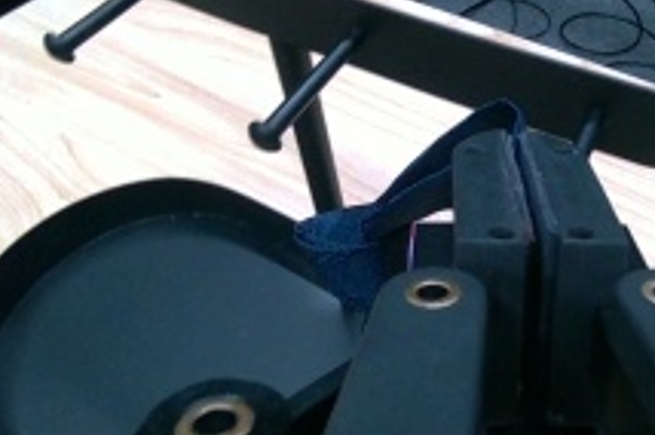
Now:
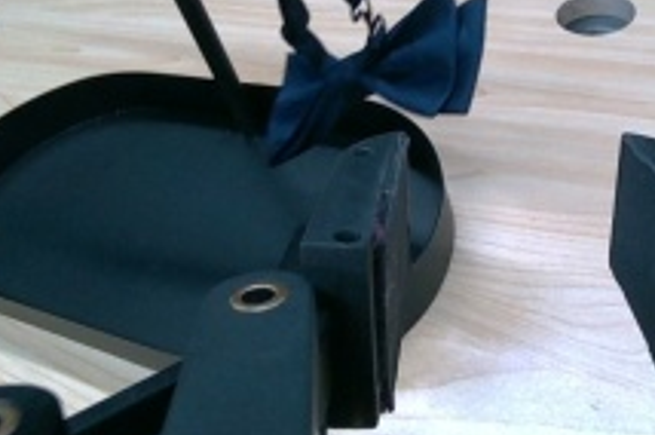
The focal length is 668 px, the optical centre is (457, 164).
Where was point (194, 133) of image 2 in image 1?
[281, 276]
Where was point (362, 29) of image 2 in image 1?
hidden
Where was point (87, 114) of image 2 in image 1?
[160, 210]
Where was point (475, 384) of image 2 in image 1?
out of view
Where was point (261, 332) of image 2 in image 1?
on the gripper
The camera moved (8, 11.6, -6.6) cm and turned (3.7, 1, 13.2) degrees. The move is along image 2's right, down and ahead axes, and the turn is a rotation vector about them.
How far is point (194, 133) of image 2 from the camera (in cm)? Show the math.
Match in image 1: (281, 276)
Lens distortion: small
Without the rotation = (281, 276) rotated by (-3.7, -1, -13.2) degrees = (302, 361)
Disparity in y = 361 - 133 = 228 px
Pixels from centre = 361 - 164 = 197 px
Depth = (focal length · move down - pixels from centre · move ahead) / disparity = (668 · 11.6 - 197 · (-6.6)) / 228 = (7748.8 - (-1300.2)) / 228 = 9049 / 228 = 39.7 cm
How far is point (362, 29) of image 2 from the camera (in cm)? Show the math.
Match in image 1: hidden, so can't triangulate
Depth ≈ 45.4 cm
